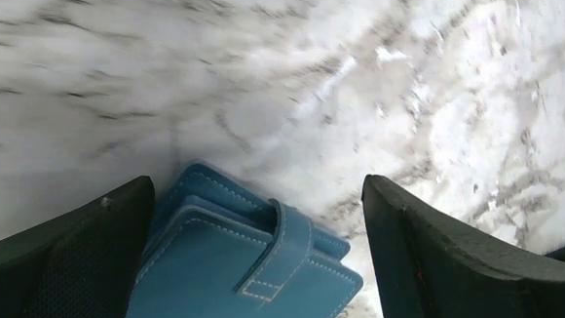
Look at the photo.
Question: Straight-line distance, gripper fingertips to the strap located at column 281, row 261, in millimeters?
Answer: 35 millimeters from the fingertips.

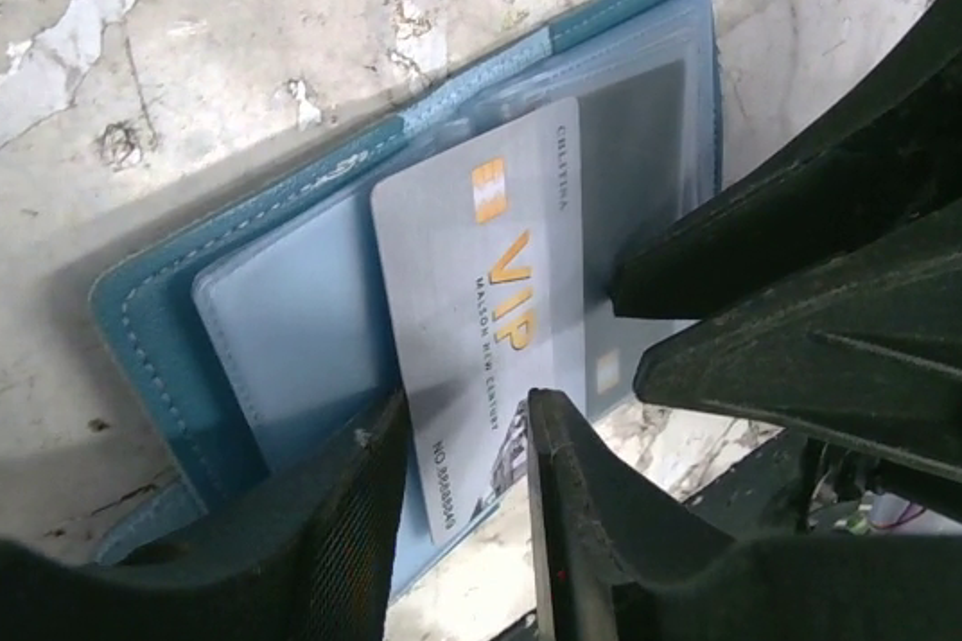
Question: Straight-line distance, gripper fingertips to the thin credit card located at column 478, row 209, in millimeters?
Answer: 37 millimeters from the fingertips.

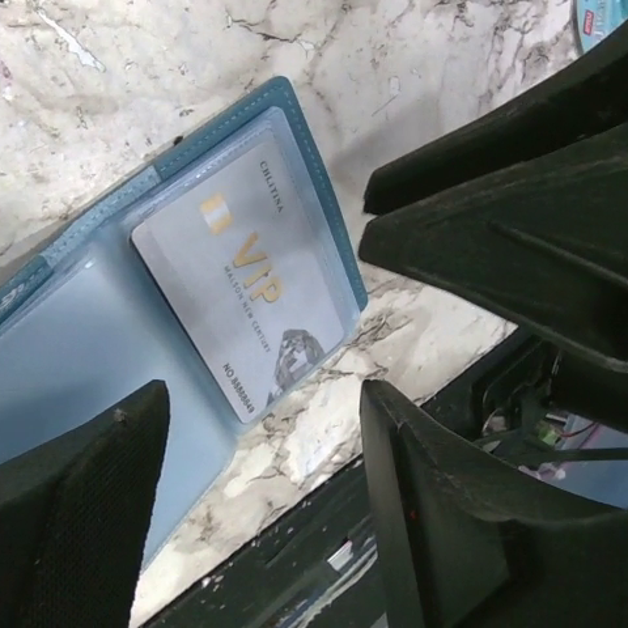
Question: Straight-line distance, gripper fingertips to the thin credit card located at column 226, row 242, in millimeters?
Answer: 54 millimeters from the fingertips.

